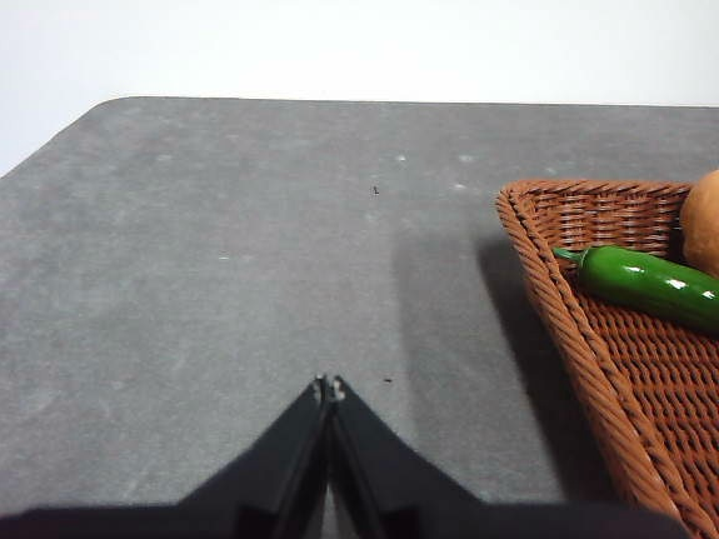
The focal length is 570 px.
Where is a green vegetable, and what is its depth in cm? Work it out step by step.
Position in the image: (639, 280)
Edges: (631, 307), (648, 253)
Size in pixels = sqrt((648 - 631)**2 + (307 - 253)**2) = 57 px
Real size ~ 3.1 cm
Distance = focal length * real size / size in pixels = 570 * 3.1 / 57 = 31.0 cm
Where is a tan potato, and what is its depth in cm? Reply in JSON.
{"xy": [700, 208], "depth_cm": 33.5}
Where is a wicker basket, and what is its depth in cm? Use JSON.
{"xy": [645, 374], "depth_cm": 28.8}
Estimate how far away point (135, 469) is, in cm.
25.1
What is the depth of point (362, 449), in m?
0.094
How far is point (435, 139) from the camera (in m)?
0.619
